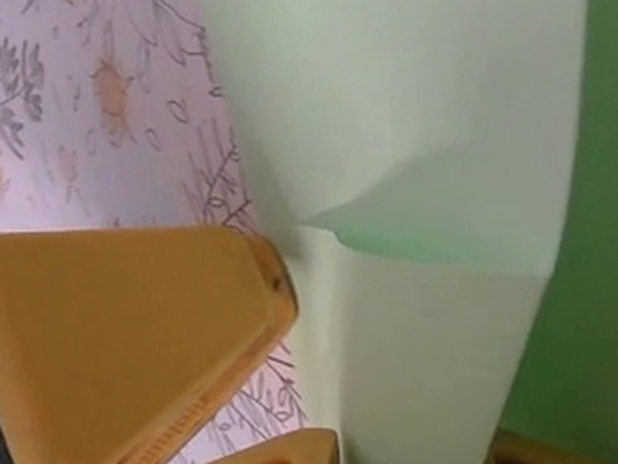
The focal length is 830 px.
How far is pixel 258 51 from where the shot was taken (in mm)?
123

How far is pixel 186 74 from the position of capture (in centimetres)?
14.6

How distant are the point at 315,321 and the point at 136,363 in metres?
0.028

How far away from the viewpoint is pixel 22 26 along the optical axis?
223 millimetres

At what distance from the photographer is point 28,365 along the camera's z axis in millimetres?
102

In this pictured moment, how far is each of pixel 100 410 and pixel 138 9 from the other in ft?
0.266

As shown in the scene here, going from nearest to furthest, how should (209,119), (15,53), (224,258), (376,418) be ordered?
(376,418), (224,258), (209,119), (15,53)

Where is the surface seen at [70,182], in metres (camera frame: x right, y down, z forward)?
(-0.062, -0.013, 0.225)

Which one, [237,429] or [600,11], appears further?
[237,429]

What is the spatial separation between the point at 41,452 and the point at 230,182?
0.057 m

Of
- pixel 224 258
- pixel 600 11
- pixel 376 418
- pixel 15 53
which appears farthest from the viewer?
pixel 15 53

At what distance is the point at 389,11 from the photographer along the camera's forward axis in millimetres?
94

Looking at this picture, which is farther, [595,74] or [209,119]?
[209,119]

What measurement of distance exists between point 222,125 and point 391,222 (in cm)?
4.6

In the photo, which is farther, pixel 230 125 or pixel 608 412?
pixel 230 125

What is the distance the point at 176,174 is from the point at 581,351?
98 mm

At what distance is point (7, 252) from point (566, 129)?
0.068 meters

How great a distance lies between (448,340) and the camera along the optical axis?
89 millimetres

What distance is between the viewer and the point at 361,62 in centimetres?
10.1

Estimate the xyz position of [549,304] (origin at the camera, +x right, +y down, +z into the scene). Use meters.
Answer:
(0.025, 0.008, 0.085)

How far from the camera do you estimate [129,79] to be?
0.168 metres

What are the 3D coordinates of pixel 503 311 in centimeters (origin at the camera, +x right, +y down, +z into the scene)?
(2.0, 0.8, 8.5)

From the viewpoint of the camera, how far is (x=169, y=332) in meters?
0.112
